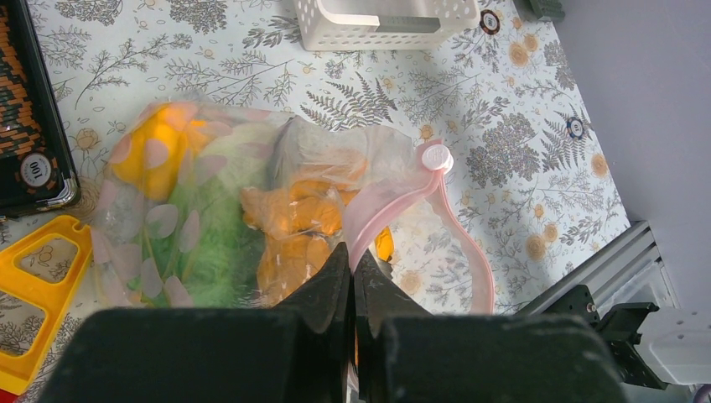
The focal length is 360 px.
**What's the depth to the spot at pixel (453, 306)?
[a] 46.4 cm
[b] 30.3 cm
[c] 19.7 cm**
a

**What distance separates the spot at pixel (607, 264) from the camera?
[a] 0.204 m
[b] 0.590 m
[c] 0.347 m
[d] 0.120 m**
b

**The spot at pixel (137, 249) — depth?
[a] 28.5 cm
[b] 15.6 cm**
a

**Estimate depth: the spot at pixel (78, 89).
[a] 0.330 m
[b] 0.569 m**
a

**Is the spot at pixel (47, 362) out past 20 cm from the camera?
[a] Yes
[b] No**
a

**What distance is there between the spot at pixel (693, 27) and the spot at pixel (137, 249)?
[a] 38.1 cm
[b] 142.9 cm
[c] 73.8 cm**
c

